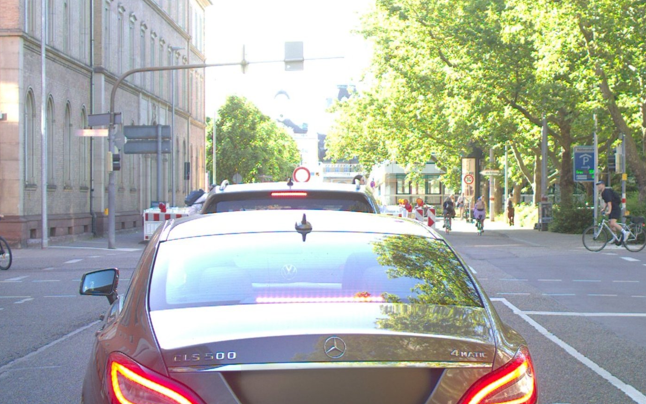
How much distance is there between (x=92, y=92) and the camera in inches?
2132

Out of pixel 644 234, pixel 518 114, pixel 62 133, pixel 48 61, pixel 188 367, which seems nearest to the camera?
pixel 188 367

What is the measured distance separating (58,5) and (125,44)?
14.8 m

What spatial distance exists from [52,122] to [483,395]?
42.5 m

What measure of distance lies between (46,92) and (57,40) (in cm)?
244

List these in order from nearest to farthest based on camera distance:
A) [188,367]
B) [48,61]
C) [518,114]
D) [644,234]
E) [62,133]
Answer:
1. [188,367]
2. [644,234]
3. [48,61]
4. [62,133]
5. [518,114]

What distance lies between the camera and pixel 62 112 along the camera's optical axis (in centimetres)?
4996

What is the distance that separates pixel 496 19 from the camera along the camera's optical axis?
66053 millimetres

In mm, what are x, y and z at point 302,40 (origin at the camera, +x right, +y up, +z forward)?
(-631, 4808, 48071)

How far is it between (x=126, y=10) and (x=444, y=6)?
17.8 meters

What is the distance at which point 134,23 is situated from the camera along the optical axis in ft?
206

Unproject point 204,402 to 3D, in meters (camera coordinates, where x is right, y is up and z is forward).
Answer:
(-0.42, -0.70, 5.65)

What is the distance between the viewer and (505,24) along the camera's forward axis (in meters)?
64.8

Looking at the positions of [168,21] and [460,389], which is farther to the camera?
[168,21]

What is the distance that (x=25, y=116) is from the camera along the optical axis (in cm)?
4455

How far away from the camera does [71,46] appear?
5026cm

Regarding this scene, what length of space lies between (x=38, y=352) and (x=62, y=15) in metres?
35.1

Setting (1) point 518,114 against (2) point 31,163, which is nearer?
(2) point 31,163

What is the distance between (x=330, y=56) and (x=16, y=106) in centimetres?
951

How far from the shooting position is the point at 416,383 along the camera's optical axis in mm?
5755

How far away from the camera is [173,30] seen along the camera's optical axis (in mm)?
73686

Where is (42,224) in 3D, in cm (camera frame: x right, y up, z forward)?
(-789, -63, 4519)

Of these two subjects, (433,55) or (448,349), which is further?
(433,55)
